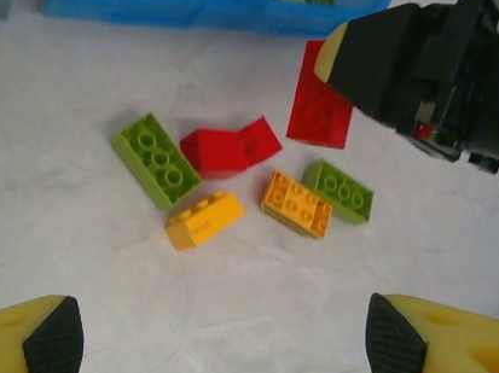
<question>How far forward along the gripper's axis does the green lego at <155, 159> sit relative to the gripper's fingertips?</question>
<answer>0.23 meters</answer>
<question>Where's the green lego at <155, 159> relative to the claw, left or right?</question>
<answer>left</answer>
